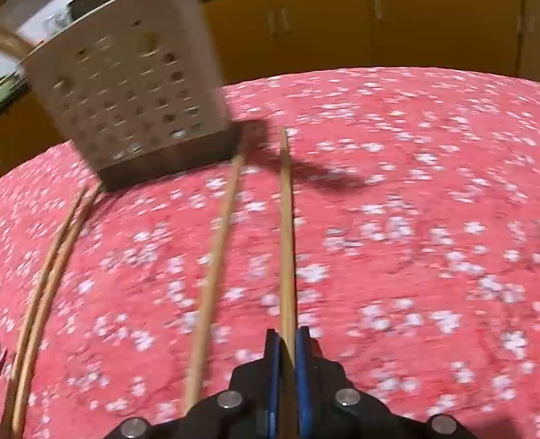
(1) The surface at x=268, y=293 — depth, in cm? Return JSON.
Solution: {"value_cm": 14.3}
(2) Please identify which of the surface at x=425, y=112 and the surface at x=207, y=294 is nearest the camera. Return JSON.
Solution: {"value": "surface at x=207, y=294"}
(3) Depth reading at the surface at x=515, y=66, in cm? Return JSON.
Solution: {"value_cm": 106.2}
